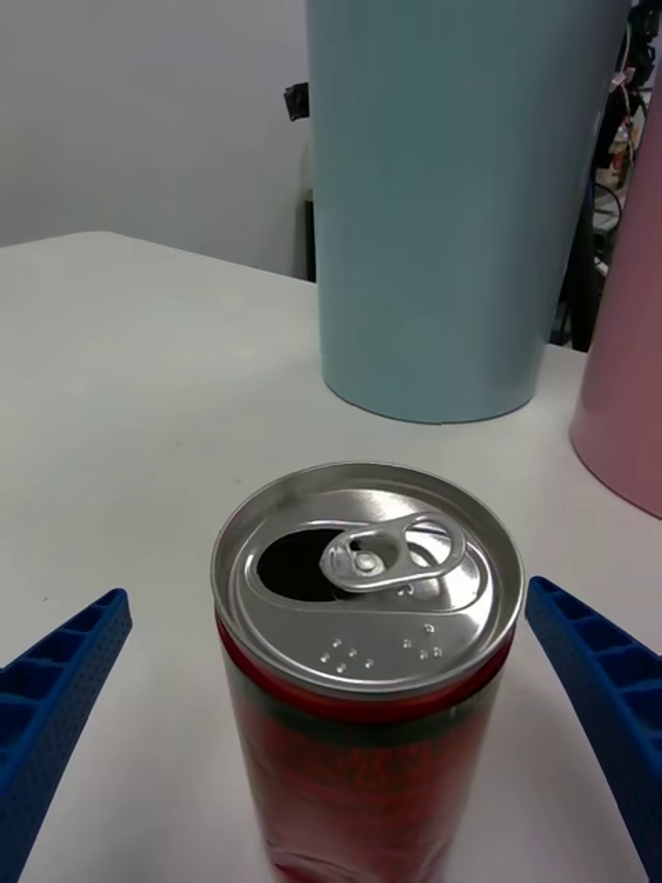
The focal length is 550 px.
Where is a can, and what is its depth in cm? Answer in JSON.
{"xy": [366, 651], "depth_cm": 7.8}
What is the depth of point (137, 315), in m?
0.488
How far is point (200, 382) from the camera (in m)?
0.375
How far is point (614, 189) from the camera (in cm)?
167.4
